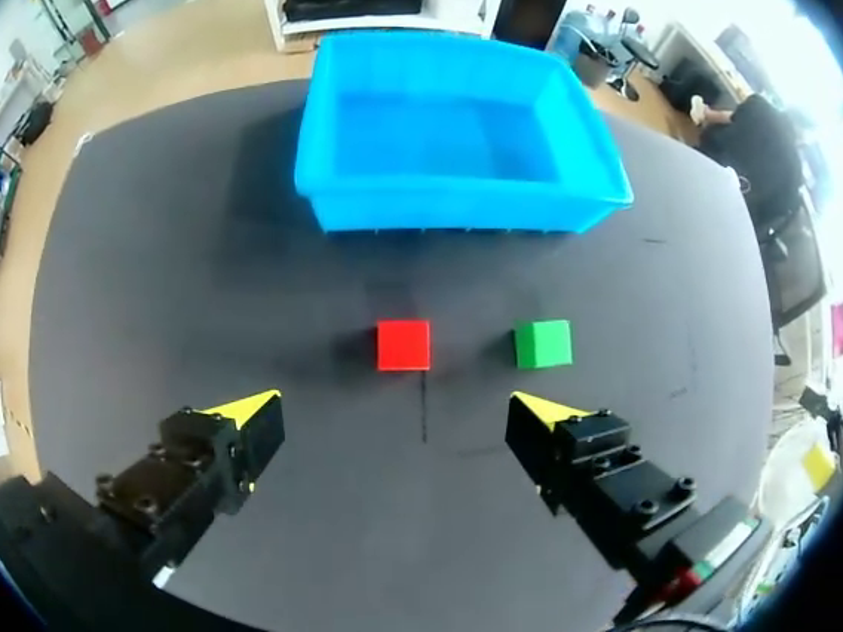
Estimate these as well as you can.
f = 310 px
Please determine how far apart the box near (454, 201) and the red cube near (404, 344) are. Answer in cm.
Around 9.2 cm.
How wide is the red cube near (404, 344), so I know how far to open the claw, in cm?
The red cube near (404, 344): about 3.2 cm.
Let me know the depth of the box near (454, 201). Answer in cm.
It's about 18.5 cm away.
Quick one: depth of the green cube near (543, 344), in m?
That's 0.181 m.
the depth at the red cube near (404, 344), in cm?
That's 18.1 cm.
